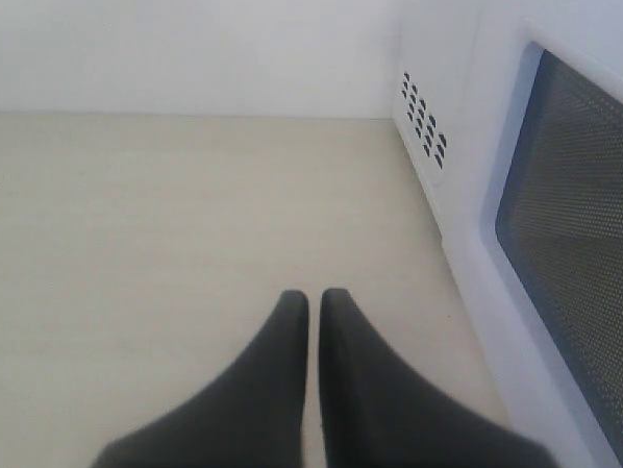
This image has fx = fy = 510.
What distance separates the spot at pixel (157, 211) from the spot at pixel (405, 429)?
a: 216 mm b: 441 mm
b
What distance separates the spot at pixel (180, 238) from the spot at pixel (350, 178)?
a: 184 mm b: 94 mm
a
What distance separates the spot at pixel (78, 331) from the spot at pixel (9, 154)?
a: 302 mm b: 646 mm c: 1383 mm d: 2962 mm
a
Which of the spot at pixel (350, 178) and the spot at pixel (180, 238) is at the greater distance from the camera?
a: the spot at pixel (180, 238) b: the spot at pixel (350, 178)
b
Would the spot at pixel (252, 74) be more than 1000 mm from the camera in this shot?
a: Yes b: No
b
the depth at the spot at pixel (157, 211)?
a: 474 mm b: 987 mm
a
